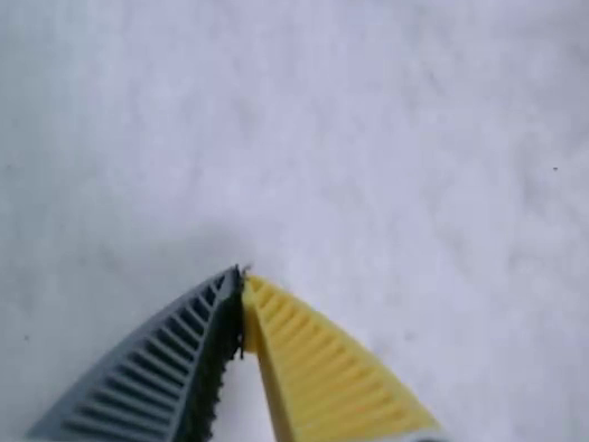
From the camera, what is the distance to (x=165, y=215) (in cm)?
13.3

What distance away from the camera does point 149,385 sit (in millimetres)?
91

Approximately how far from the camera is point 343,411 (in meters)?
0.089

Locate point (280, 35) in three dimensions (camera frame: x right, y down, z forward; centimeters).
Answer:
(-0.4, -5.0, 13.5)

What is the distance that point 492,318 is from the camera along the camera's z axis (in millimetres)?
133

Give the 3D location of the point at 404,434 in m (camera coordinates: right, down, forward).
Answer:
(0.017, 0.034, 0.083)

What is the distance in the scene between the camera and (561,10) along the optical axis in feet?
0.446

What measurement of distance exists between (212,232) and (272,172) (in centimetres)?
2.2

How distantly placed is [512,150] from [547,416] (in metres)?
0.067

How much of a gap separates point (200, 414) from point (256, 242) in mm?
50

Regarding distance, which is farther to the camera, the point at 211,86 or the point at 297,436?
the point at 211,86

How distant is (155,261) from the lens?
13.3 centimetres

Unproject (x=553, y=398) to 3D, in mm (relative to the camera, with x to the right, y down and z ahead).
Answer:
(64, 44, 133)

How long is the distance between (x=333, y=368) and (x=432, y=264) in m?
0.049

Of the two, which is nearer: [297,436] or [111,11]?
[297,436]

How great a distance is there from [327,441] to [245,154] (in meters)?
0.075

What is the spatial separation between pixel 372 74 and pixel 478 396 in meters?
0.087

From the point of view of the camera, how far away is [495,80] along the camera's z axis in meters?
0.135

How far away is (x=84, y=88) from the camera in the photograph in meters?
0.134

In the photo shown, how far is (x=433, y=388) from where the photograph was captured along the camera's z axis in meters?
0.133
